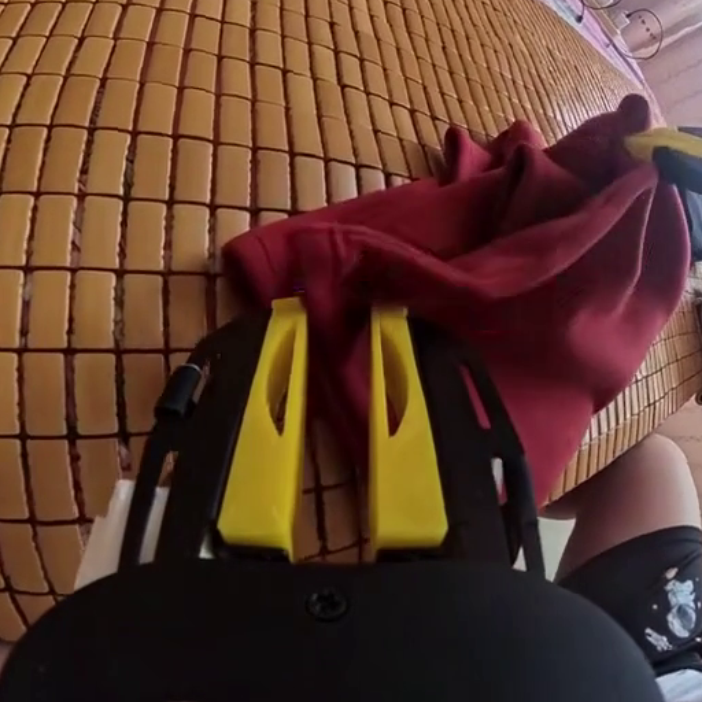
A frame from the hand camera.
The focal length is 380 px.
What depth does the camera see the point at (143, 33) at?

Close to 17.4cm.

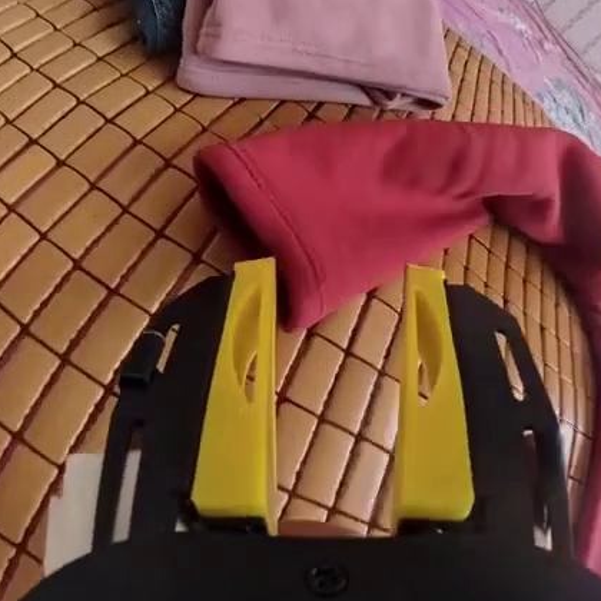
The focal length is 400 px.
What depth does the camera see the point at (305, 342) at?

Close to 22.0cm.

